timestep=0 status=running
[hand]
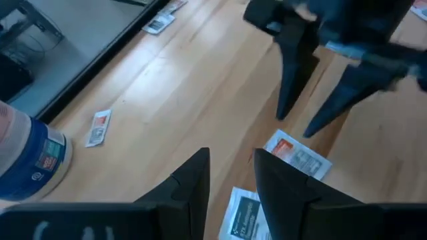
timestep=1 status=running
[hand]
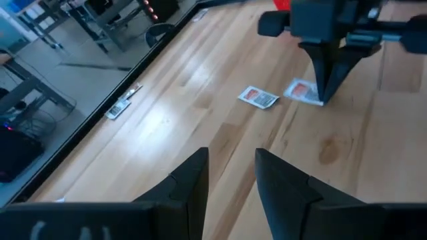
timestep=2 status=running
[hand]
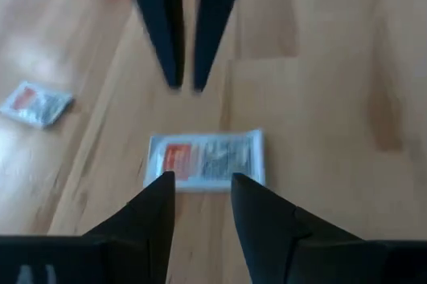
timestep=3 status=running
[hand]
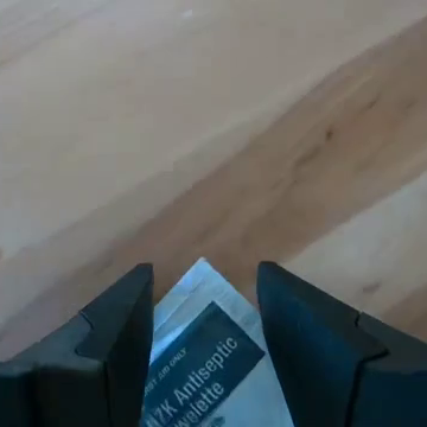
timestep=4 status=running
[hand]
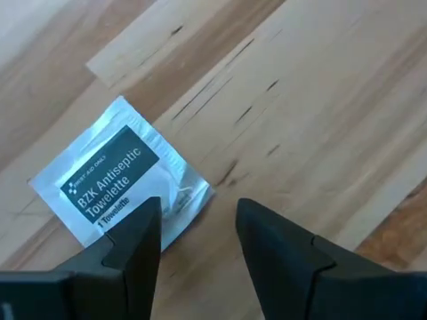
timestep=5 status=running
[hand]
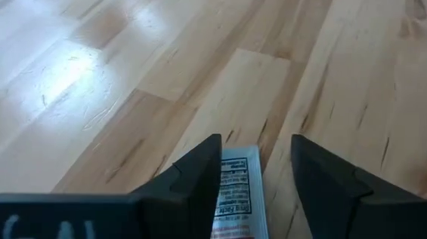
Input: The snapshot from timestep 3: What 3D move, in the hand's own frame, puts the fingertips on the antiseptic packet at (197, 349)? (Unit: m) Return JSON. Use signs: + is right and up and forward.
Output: {"right_m": -0.004, "up_m": -0.013, "forward_m": -0.012}
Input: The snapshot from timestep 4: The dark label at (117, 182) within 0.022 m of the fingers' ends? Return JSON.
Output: {"estimate": false}
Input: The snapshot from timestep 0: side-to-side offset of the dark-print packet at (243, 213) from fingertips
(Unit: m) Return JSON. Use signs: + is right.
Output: {"right_m": 0.018}
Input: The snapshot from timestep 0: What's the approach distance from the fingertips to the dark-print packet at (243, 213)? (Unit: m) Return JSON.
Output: {"estimate_m": 0.074}
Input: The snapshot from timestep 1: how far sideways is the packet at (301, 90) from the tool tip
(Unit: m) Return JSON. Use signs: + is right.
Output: {"right_m": 0.116}
